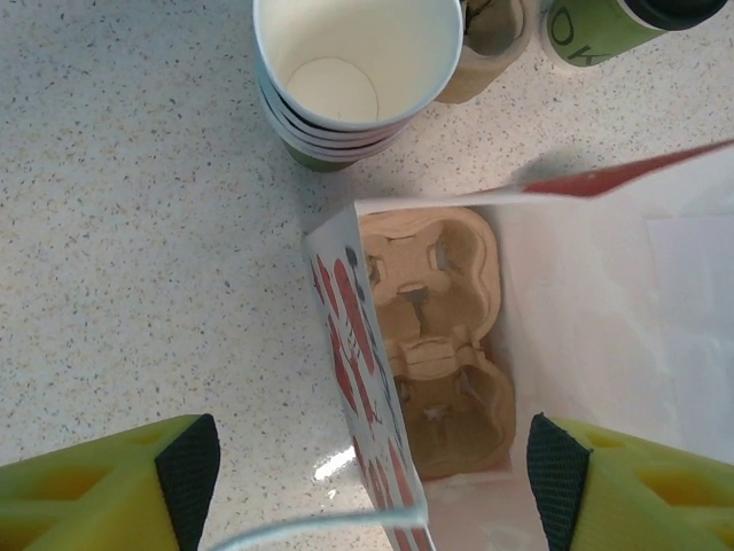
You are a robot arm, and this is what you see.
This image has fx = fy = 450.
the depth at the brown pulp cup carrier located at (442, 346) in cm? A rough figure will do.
30 centimeters
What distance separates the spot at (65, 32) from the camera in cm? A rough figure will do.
32 centimeters
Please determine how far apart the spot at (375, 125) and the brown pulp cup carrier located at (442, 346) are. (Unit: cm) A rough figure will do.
16 centimeters
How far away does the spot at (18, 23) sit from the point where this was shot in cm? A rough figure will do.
31 centimeters
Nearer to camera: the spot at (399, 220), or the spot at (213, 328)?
the spot at (399, 220)
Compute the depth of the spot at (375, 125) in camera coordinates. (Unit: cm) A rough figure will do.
19 centimeters
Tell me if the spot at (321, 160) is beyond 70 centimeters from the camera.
no
